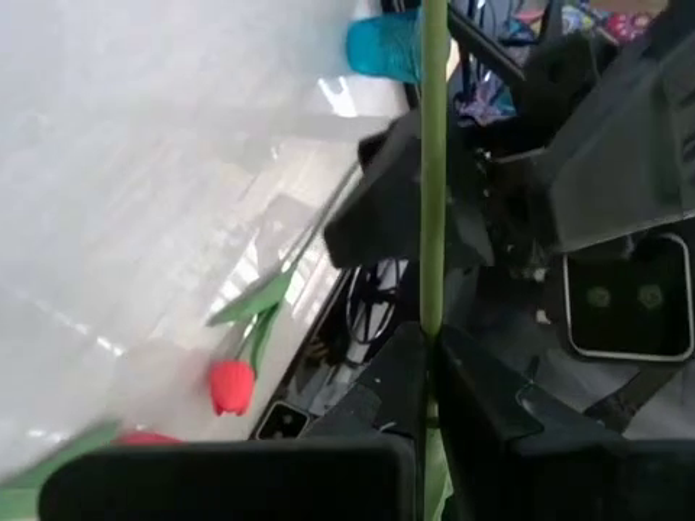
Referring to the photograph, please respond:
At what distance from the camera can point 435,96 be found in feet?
0.303

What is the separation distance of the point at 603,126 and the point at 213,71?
0.325 m

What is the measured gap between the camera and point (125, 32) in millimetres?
297

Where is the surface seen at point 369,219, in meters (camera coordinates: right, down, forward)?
(0.006, -0.011, 0.121)

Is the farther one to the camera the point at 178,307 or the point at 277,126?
the point at 277,126

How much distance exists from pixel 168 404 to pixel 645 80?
38.0cm

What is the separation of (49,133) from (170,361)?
180 millimetres

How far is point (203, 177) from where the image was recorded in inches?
14.44

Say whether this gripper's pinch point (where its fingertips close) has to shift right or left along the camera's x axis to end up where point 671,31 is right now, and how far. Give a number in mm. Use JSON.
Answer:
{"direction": "right", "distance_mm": 53}

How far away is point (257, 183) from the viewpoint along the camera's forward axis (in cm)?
41.6

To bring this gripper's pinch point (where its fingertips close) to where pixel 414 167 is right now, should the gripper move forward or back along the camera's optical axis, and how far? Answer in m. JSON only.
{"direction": "forward", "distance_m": 0.027}

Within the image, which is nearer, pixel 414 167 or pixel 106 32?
pixel 414 167

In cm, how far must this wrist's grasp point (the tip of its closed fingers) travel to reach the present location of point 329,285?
43.3

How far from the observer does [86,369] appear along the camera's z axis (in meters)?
0.315

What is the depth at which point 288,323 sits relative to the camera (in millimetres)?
486

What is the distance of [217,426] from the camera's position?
428mm

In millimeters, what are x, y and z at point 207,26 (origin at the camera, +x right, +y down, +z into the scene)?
(-99, -168, 345)

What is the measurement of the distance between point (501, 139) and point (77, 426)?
1.032 ft

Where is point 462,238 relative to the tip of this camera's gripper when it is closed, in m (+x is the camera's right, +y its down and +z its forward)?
(0.018, -0.027, 0.041)

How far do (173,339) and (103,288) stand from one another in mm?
73

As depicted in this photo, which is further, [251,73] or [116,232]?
[251,73]

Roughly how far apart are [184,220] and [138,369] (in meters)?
0.113

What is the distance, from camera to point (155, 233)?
340 mm

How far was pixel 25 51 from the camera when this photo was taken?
0.840 feet

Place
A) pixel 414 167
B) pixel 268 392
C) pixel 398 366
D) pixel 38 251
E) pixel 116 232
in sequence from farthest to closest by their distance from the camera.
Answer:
pixel 268 392 → pixel 116 232 → pixel 38 251 → pixel 414 167 → pixel 398 366

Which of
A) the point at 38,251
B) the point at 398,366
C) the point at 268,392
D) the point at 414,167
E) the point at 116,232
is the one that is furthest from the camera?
the point at 268,392

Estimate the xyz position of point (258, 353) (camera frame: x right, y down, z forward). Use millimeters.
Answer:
(-80, 85, 434)
